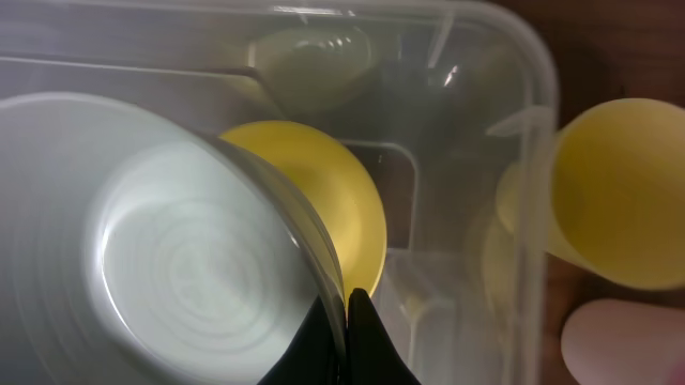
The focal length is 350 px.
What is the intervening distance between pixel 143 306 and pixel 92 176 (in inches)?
1.95

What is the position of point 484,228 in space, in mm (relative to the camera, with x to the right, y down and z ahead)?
(95, 24, 226)

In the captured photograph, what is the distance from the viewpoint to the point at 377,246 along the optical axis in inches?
6.57

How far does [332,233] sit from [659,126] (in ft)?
0.49

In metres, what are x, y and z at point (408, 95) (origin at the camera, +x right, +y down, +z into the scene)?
(0.047, -0.065, 0.236)

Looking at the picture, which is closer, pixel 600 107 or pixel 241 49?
pixel 600 107

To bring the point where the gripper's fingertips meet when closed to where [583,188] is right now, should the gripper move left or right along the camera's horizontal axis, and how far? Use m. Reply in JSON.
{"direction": "right", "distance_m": 0.107}

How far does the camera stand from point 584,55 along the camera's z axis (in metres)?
0.23

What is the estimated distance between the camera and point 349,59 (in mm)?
240

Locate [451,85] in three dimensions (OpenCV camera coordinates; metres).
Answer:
(0.076, -0.072, 0.234)

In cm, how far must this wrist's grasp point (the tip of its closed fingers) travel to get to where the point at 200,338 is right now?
6.1

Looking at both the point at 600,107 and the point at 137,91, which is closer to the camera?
the point at 600,107

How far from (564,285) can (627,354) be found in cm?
5.5

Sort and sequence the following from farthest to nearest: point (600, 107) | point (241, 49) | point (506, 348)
point (241, 49) > point (506, 348) > point (600, 107)

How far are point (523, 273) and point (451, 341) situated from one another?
64 millimetres

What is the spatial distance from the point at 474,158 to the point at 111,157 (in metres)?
0.20

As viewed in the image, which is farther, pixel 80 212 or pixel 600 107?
pixel 600 107

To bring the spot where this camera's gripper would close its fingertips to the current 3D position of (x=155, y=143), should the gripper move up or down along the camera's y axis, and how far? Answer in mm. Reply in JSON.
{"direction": "up", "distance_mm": 50}

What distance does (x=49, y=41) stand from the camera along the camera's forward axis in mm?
254

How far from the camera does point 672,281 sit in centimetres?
13.9

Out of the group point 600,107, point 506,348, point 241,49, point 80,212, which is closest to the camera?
point 80,212

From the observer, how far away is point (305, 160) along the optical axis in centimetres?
17.1

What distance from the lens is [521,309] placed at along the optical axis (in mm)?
221

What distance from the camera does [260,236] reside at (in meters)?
0.11

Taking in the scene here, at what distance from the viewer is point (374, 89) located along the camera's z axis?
0.780 ft

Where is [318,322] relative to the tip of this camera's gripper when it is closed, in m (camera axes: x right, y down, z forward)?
(-0.004, -0.007, -0.021)

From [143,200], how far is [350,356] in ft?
0.30
